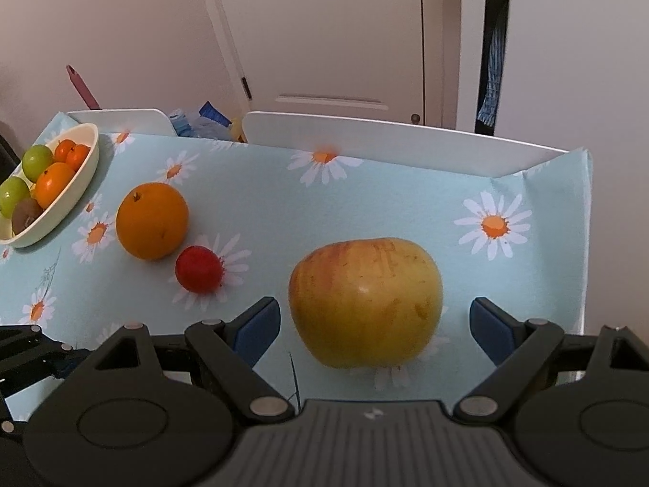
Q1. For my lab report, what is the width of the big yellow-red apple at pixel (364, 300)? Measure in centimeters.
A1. Best guess: 6.7 centimeters.

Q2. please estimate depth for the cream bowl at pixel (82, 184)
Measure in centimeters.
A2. It's about 28.6 centimeters away.

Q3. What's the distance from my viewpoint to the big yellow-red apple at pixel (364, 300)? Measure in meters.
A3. Around 0.135 meters.

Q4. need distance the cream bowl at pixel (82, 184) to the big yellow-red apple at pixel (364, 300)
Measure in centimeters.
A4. About 34.9 centimeters.

